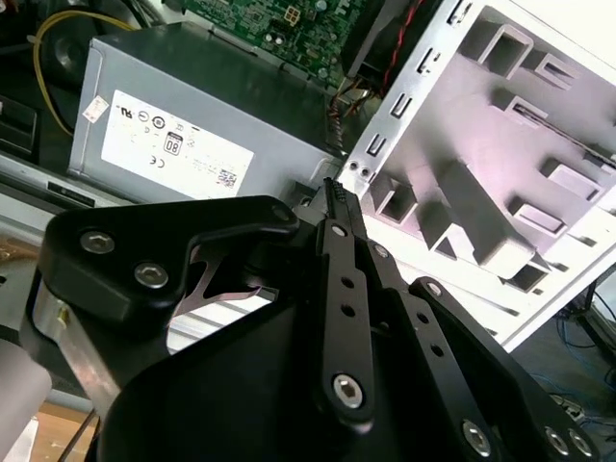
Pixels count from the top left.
depth at the spot at x=221, y=377 = 6.4 centimetres.
the spot at x=335, y=90 z distance from camera = 32.9 centimetres.
3D distance between the spot at x=594, y=349 and the spot at x=399, y=36 = 194.7 centimetres.
